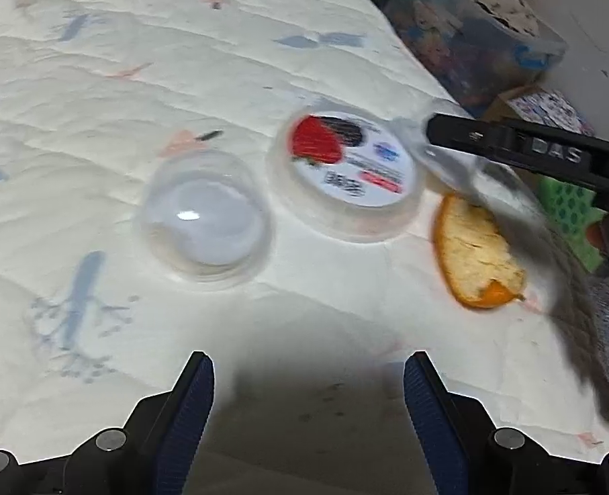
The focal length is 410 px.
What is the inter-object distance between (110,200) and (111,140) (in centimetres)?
4.6

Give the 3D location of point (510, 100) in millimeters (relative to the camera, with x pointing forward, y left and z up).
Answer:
(867, -497, 357)

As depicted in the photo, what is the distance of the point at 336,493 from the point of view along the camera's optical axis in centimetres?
14.4

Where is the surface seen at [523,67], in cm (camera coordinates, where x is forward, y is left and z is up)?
(82.2, -52.2, 43.3)

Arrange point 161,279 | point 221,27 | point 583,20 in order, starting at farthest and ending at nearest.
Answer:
point 583,20 → point 221,27 → point 161,279

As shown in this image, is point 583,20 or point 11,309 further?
point 583,20

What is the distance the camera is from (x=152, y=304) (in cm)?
17.0

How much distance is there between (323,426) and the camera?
15.9cm

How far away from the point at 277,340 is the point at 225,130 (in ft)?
0.43

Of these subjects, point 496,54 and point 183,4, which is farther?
point 496,54

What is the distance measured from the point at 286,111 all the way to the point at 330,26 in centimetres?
15.0

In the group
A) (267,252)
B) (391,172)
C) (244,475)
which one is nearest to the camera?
(244,475)

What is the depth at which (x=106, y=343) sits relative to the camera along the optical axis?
15.5 cm

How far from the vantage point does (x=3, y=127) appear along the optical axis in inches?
7.96

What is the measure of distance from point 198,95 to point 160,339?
0.539ft

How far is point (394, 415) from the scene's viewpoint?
0.17 metres

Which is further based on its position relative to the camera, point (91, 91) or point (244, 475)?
point (91, 91)

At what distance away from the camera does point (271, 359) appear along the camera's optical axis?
17.1 centimetres

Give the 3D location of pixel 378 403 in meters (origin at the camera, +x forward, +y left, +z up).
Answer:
(0.171, -0.032, -0.068)

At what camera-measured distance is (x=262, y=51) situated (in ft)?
0.98

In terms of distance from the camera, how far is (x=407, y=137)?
0.27m

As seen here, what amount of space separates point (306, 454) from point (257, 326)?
59 mm

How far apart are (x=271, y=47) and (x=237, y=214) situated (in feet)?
0.58
